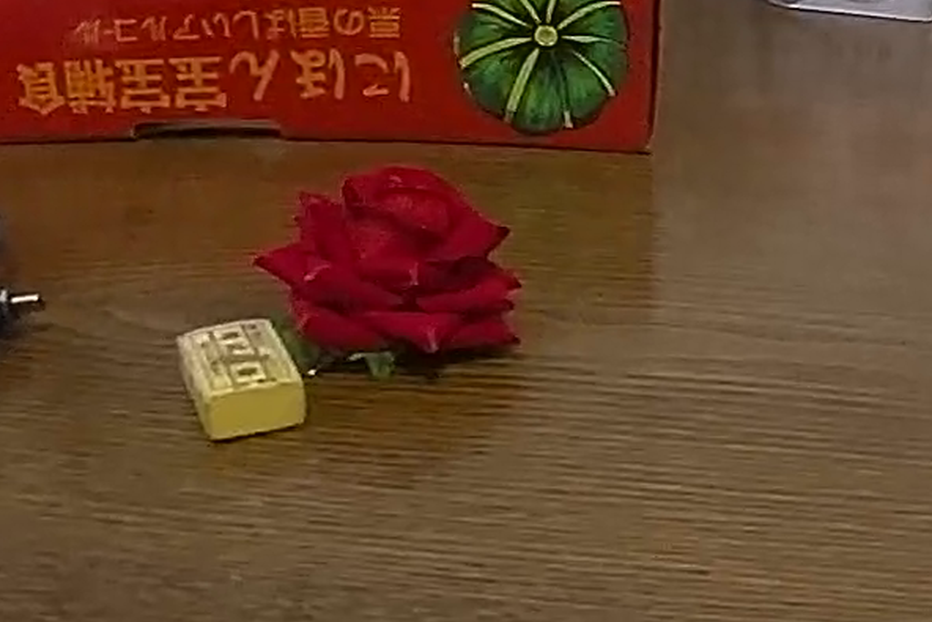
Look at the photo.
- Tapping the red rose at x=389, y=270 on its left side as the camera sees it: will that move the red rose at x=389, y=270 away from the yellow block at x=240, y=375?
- Yes.
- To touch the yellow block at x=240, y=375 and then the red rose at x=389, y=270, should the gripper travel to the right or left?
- Right.
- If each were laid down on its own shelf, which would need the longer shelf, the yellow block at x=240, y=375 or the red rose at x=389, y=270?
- The red rose.
